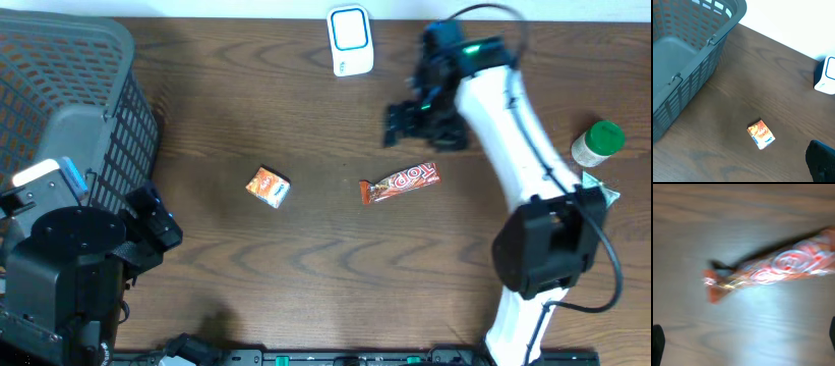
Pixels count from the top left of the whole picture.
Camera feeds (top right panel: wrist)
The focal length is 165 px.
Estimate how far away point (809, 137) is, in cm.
54.3
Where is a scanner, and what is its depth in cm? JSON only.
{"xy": [831, 76], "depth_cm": 58.9}
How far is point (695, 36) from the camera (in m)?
0.532
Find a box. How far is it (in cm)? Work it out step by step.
Location: (760, 134)
Edge pixels: (754, 123), (768, 144)
Span in pixels = √((768 − 754)² + (144 − 123)²) = 25 px
Actual span ≈ 7.2 cm
Depth = focal length × actual span / span in pixels = 165 × 7.2 / 25 = 47.5 cm
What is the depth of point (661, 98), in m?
0.230
